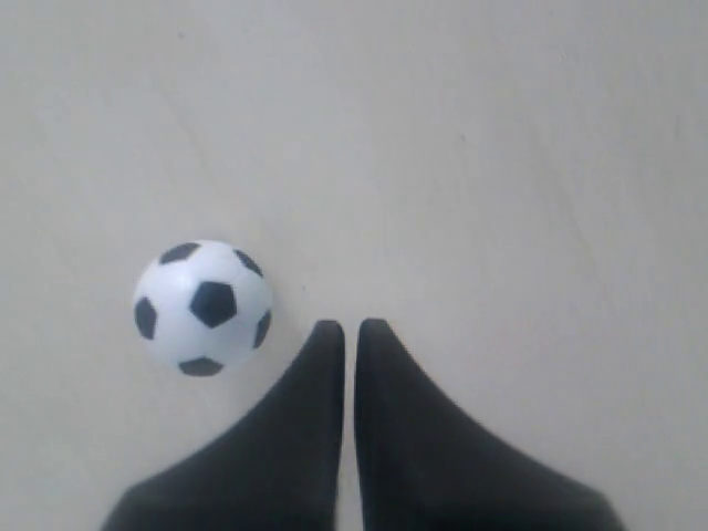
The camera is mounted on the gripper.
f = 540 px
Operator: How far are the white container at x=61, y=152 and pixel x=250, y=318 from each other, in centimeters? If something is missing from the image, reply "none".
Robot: none
Operator: How far back from the lens is pixel x=353, y=195, in centimeters?
Robot: 14.4 cm
Operator: Guess how far pixel x=334, y=215 is from the lens. Measure in centimeters.
Robot: 14.7 cm
Operator: Locate the soccer ball with one point. If something is missing from the image, reply "none".
Robot: x=202, y=308
